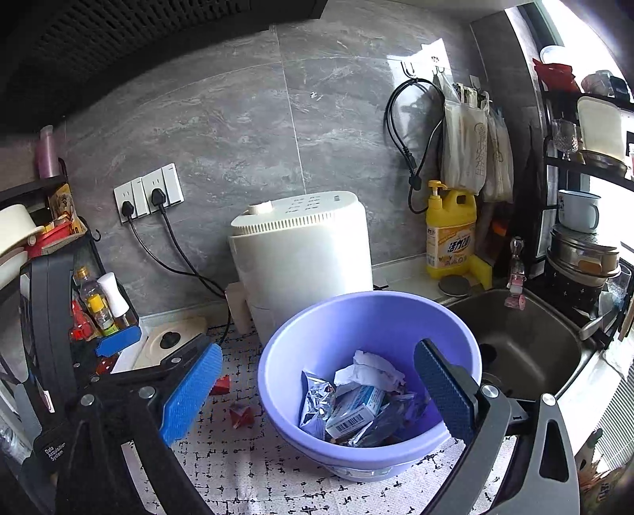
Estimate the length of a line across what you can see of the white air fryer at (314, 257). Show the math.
Real size ~ 18.6 cm
Edges: (240, 280), (368, 241)
Size in pixels = sqrt((368 - 240)**2 + (280 - 241)**2) = 134 px
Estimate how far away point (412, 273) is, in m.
0.59
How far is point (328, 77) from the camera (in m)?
0.39
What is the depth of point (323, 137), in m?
0.45
